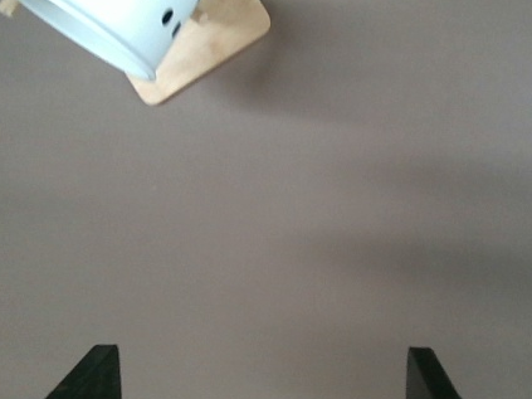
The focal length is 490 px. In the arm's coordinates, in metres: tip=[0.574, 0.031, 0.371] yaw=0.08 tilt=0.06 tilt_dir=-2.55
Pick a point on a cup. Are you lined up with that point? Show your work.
Cup: at (121, 0)
Going straight down, the gripper lands at: (302, 205)
Error right in the picture ≈ -0.075 m
Error up in the picture ≈ 0.145 m
Picture right, in the arm's axes = (cos(yaw), sin(yaw)) = (cos(0.08), sin(0.08)) = (0.997, 0.080)
Picture up, in the arm's axes = (-sin(yaw), cos(yaw)) = (-0.080, 0.997)
Move = error right · picture right + error up · picture up = -0.075 · (0.997, 0.080) + 0.145 · (-0.080, 0.997) = (-0.086, 0.139) m
New position = tip + move = (0.574, 0.031) + (-0.086, 0.139) = (0.488, 0.170) m
Distance to move = √((-0.086)² + 0.139²) = 0.163 m
Lined up (within 0.02 m)? 0.163 ≥ 0.02, so no
